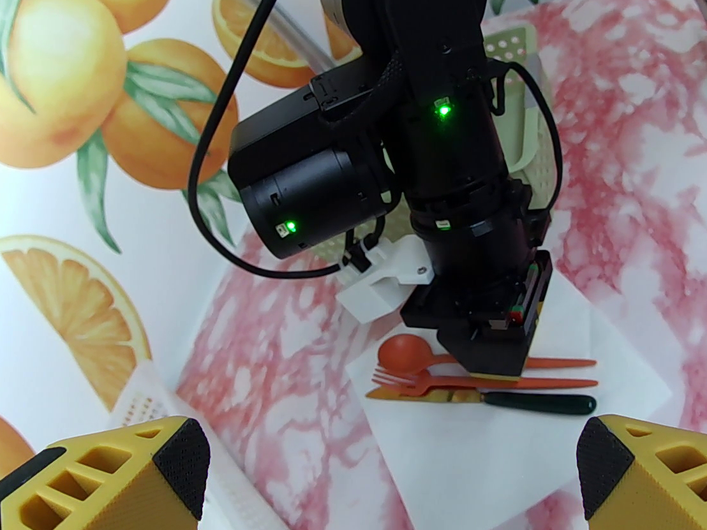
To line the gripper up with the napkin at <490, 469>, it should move 7.8 cm right and 17.8 cm down.
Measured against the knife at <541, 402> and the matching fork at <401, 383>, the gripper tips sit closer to the knife.
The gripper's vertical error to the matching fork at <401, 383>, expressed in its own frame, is 17.8 cm down.
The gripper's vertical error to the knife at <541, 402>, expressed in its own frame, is 13.4 cm down.
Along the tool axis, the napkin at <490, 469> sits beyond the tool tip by 9.3 cm.
